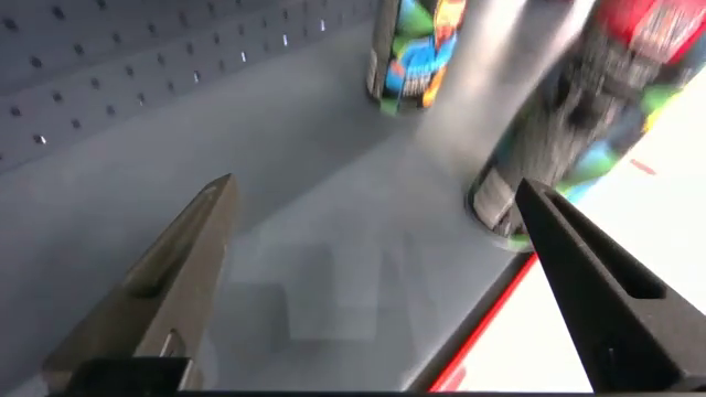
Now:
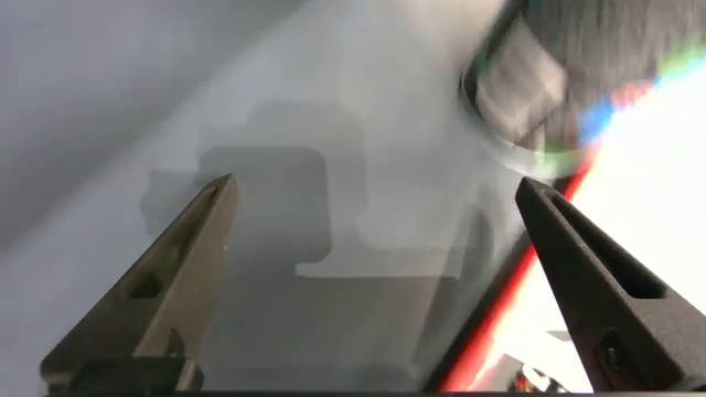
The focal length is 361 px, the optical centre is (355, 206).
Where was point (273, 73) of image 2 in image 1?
[362, 180]
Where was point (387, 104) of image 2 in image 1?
[424, 203]
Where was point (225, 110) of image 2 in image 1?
[337, 195]
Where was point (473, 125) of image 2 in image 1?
[471, 219]
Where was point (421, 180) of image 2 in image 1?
[442, 244]
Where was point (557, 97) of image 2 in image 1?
[511, 205]
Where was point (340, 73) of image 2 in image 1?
[399, 184]
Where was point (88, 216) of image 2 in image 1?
[263, 238]
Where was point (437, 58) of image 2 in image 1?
[452, 183]
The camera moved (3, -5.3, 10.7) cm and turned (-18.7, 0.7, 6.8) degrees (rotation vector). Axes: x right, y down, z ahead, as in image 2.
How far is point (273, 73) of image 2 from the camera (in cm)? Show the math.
In image 1: (362, 180)
Lens distortion: small
Corrected for the turn = (362, 180) rotated by (18.7, -0.7, -6.8) degrees = (347, 54)
Shift in x = 347 - 273 = 74 px
Pixels from centre = 347 - 355 = -8 px
Depth = (focal length * move right - pixels from centre * move ahead) / shift = (361 * 3 - (-8) * 10.7) / 74 = (1083 - (-85.6)) / 74 = 1168.6 / 74 = 15.8 cm
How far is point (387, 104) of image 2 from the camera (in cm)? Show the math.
In image 1: (424, 203)
Lens distortion: small
Corrected for the turn = (424, 203) rotated by (18.7, -0.7, -6.8) degrees = (415, 72)
Shift in y = 72 - 104 = -32 px
Pixels from centre = 72 - 206 = -134 px
Depth = (focal length * move down - pixels from centre * move ahead) / shift = (361 * (-5.3) - (-134) * 10.7) / (-32) = (-1913.3 - (-1433.8)) / (-32) = -479.5 / (-32) = 15.0 cm
